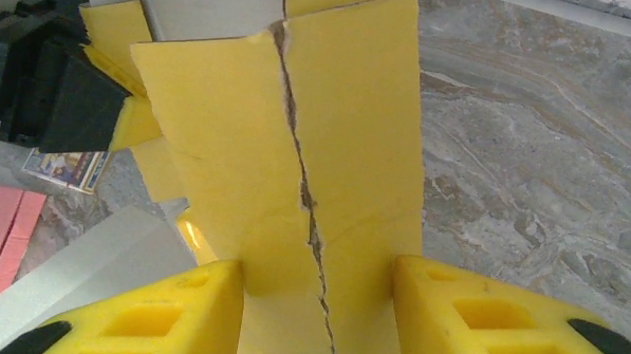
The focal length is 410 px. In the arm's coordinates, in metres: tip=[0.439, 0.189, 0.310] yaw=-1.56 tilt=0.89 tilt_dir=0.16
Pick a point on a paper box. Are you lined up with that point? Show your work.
Paper box: pixel (277, 78)
Going straight down, the gripper lands at: (317, 277)
Offset right in the picture ~ 0.002 m
Offset up in the picture ~ 0.026 m
Picture right, in the arm's axes = (cos(yaw), sin(yaw)) = (cos(-1.56), sin(-1.56)) = (0.011, -1.000)
Picture up, in the arm's axes = (-sin(yaw), cos(yaw)) = (1.000, 0.011)
Move = offset right * picture right + offset up * picture up = 0.002 * (0.011, -1.000) + 0.026 * (1.000, 0.011) = (0.026, -0.002) m
New position = tip + move = (0.439, 0.189) + (0.026, -0.002) = (0.465, 0.187) m
Length of the move = sqrt(0.026**2 + (-0.002)**2) = 0.026 m
Lined up (within 0.02 m)? 0.026 >= 0.02, so no
